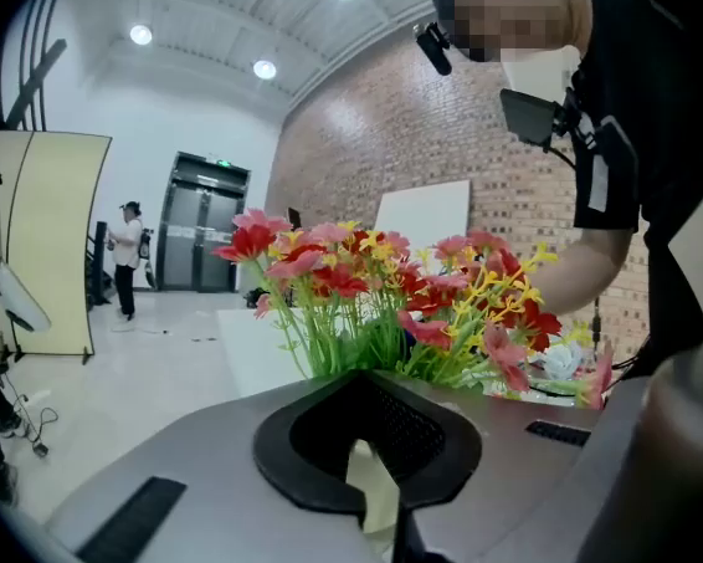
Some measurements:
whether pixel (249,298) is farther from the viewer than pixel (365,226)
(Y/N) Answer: Y
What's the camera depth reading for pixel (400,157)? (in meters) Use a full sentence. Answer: From where the picture was taken, pixel (400,157) is about 1.79 m away.
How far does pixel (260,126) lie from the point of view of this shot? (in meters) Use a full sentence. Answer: The camera depth at pixel (260,126) is 4.07 m.
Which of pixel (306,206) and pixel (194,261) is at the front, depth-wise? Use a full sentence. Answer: Of pixel (194,261) and pixel (306,206), the one nearer the lens is pixel (306,206).
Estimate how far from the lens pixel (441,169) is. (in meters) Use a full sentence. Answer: Relative to the camera, pixel (441,169) sits at a depth of 1.48 m.
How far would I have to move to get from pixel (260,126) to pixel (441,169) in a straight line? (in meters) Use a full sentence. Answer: Pixel (441,169) lies at a distance from pixel (260,126) of about 5.39 m.
